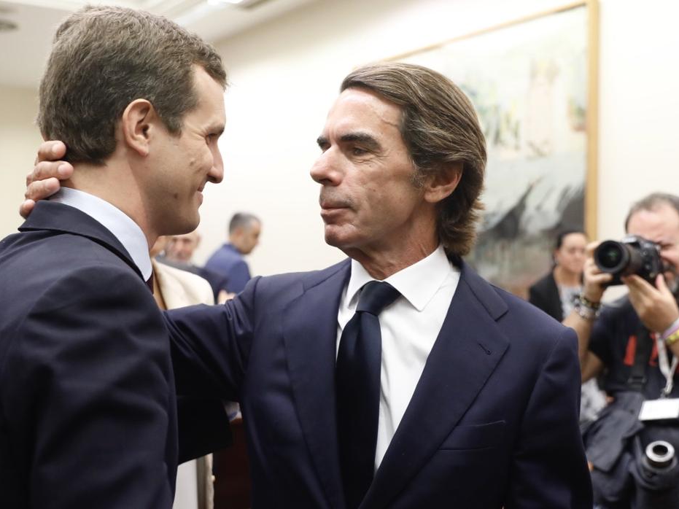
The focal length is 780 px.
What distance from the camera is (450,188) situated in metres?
1.68

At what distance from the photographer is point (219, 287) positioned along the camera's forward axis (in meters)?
4.36

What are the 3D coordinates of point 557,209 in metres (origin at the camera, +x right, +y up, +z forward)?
(1.37, 0.28, 5.01)

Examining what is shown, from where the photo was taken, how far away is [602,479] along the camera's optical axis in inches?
96.2

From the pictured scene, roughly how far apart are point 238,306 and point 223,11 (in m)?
6.15

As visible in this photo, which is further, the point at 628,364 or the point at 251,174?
the point at 251,174

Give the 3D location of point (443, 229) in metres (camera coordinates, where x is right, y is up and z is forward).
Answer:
(0.22, 0.05, 1.71)

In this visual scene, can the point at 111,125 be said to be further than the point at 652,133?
No

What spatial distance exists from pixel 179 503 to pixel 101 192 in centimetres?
126

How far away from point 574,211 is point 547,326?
3.59 m

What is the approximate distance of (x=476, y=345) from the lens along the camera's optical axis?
4.79ft

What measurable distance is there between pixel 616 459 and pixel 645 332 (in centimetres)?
44

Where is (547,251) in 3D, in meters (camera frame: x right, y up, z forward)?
(1.33, 0.02, 5.10)

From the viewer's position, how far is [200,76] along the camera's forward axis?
1.16 meters

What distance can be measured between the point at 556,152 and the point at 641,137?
0.55 m

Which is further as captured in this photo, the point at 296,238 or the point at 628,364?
the point at 296,238

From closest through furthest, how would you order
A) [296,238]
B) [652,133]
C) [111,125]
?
[111,125], [652,133], [296,238]

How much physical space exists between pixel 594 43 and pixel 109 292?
14.7 ft

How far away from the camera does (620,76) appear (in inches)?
186

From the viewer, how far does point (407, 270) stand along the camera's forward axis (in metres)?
1.56

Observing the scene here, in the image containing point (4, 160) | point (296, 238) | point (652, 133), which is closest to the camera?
point (652, 133)

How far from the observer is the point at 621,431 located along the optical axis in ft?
8.03

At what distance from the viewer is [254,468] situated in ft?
4.89
